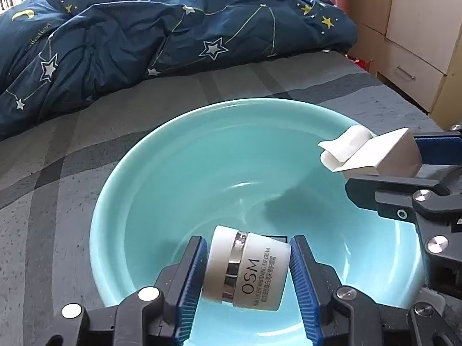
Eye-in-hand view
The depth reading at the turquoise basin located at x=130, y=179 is 23.0 centimetres.
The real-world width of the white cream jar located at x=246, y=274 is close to 3.4 centimetres.
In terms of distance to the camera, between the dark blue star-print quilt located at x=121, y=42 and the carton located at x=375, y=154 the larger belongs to the dark blue star-print quilt.
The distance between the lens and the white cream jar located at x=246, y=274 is 10.4 centimetres.
